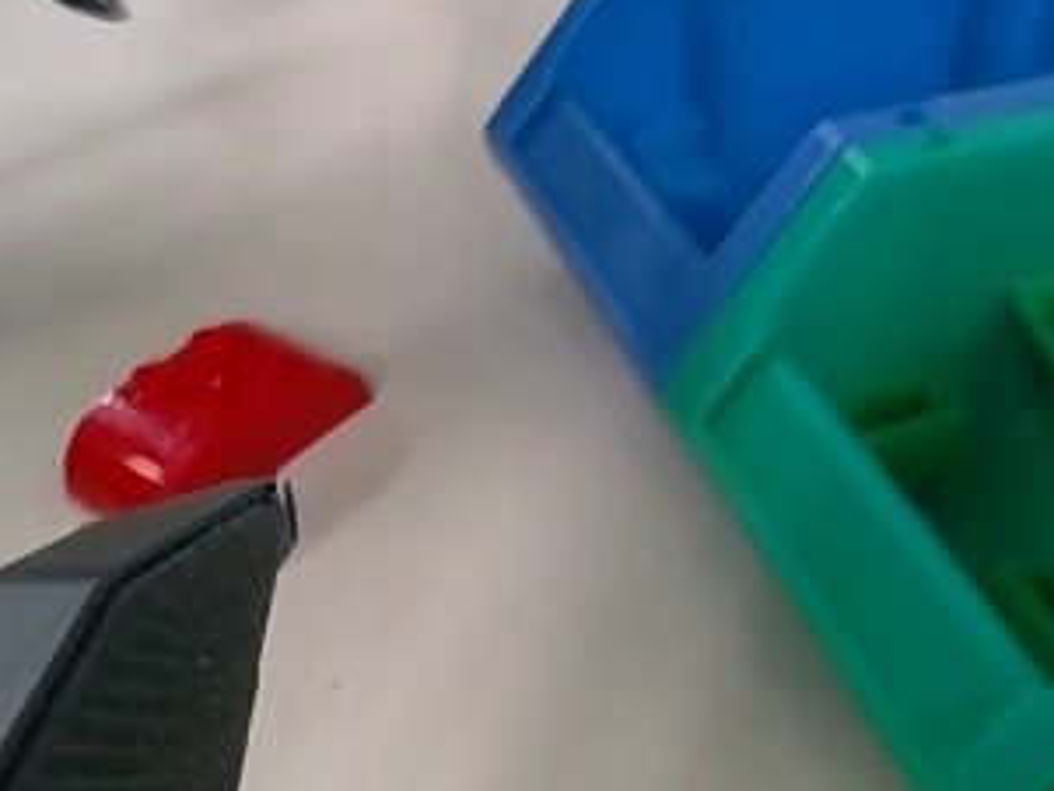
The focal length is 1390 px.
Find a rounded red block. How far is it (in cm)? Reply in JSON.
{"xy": [222, 411], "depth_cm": 28.8}
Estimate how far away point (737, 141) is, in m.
0.369
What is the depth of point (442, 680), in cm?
25.7
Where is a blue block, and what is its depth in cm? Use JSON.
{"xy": [737, 50], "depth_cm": 35.8}
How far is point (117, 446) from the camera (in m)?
0.281
